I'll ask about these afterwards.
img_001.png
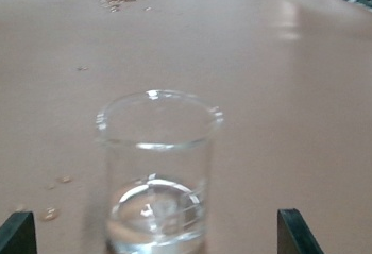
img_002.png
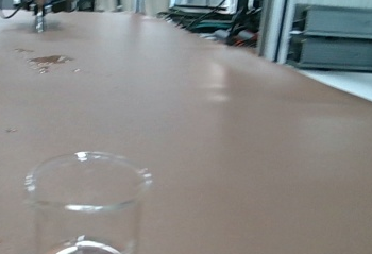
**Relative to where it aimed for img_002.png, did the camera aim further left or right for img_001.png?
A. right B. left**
B. left

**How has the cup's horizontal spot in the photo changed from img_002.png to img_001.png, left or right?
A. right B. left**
A. right

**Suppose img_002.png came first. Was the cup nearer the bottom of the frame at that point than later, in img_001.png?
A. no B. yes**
B. yes

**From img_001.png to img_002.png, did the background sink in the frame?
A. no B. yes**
B. yes

